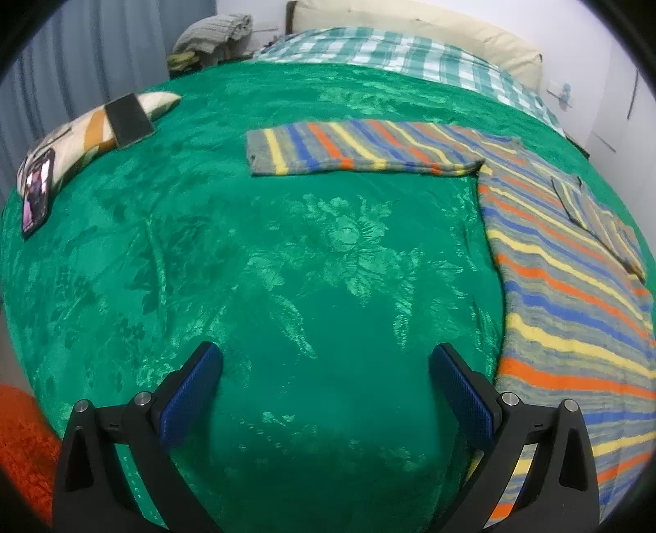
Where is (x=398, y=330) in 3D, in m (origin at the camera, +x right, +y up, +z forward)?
(0.038, -0.031, 0.125)

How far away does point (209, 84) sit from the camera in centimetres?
49.8

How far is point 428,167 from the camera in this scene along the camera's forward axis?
21.5cm

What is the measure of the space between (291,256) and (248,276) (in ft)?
0.092

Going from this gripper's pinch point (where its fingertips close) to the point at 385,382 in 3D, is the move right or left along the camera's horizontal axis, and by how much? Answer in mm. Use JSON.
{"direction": "right", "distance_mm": 29}

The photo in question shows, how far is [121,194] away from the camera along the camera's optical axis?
192mm

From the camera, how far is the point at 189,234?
6.19 inches

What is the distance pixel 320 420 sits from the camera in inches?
3.84

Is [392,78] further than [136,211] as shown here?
Yes

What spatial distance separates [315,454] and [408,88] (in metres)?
0.700

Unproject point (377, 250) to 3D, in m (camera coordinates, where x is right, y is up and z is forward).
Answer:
(0.033, 0.013, 0.157)

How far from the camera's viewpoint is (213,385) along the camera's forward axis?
3.73 inches

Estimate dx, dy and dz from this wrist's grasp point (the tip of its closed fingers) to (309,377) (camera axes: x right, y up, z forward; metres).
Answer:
(-0.007, -0.014, -0.021)

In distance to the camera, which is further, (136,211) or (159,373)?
(136,211)

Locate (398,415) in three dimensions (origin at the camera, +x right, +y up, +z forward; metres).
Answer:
(0.034, -0.067, 0.099)

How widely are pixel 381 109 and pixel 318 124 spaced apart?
0.139 metres

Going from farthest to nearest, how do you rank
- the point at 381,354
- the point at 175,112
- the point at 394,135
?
the point at 175,112 > the point at 394,135 > the point at 381,354

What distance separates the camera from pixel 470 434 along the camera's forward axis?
63 millimetres

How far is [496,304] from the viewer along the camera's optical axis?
134 mm

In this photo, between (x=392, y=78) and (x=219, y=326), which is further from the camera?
(x=392, y=78)

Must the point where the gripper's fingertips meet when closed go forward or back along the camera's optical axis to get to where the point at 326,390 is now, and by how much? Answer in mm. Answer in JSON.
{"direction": "back", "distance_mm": 24}

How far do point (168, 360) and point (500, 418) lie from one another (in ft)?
0.472

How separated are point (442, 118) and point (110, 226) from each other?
0.477m

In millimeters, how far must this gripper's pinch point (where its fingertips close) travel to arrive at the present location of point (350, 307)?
21

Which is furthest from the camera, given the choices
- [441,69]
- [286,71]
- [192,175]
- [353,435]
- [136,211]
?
[441,69]

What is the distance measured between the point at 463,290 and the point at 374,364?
0.246ft

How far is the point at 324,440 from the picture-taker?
0.092 metres
